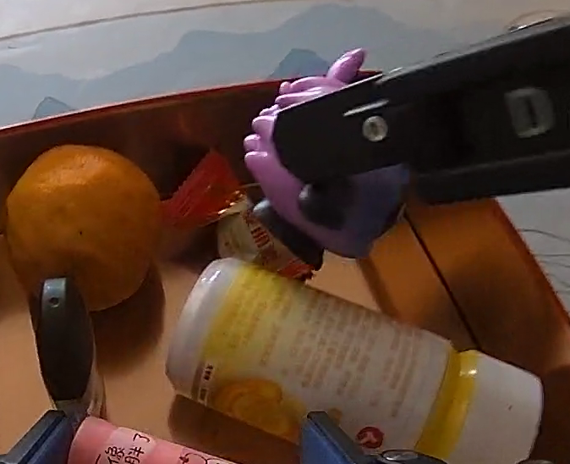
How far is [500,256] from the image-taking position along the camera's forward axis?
0.20m

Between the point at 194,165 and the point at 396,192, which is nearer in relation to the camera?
the point at 396,192

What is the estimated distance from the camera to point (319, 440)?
0.12 metres

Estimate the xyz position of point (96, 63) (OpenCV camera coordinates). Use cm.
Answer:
(-9.6, -8.9, 31.2)

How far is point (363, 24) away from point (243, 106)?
175 mm

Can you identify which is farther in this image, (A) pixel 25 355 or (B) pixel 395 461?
(A) pixel 25 355

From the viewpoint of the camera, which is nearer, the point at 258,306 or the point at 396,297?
the point at 258,306

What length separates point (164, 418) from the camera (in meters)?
0.20

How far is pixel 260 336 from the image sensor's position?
0.17 m

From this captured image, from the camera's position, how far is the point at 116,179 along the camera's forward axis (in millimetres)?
190

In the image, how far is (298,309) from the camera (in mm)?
175

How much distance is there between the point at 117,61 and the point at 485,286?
8.49 inches

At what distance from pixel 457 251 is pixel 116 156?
123 mm

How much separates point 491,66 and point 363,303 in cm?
16.9

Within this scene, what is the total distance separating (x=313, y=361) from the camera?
6.62 inches

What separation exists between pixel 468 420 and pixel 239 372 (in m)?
0.07

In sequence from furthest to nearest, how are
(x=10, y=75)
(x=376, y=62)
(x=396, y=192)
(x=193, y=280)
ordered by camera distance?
(x=376, y=62), (x=10, y=75), (x=193, y=280), (x=396, y=192)

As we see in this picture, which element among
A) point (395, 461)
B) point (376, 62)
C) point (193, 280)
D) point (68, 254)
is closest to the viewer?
point (395, 461)

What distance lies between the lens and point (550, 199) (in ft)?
0.97

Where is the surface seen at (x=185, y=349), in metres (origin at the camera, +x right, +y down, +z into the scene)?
(-0.027, 0.032, 0.171)

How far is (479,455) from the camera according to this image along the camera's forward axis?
16.1 cm

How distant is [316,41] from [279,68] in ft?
0.12

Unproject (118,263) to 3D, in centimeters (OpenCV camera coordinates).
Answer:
(-5.0, 0.9, 18.7)
